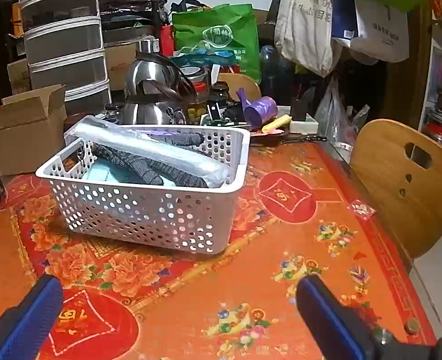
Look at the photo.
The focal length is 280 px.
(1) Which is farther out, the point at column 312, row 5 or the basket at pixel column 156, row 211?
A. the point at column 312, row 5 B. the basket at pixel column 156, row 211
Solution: A
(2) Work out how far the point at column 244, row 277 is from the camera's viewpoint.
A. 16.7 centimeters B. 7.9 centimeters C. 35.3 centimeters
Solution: C
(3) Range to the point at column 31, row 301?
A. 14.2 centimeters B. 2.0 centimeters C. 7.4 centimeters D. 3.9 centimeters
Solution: C
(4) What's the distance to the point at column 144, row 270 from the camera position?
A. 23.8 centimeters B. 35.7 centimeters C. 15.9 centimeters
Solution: B
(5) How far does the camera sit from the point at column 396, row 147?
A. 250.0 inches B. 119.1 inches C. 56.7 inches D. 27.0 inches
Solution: D
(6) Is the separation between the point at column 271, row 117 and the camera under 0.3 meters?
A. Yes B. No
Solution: B
